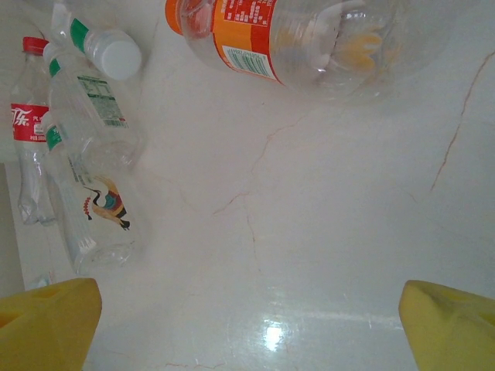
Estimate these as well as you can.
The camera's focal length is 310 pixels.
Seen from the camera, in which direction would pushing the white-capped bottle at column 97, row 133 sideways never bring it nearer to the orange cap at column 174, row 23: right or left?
left
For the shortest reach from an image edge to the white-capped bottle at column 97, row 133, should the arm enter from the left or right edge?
left
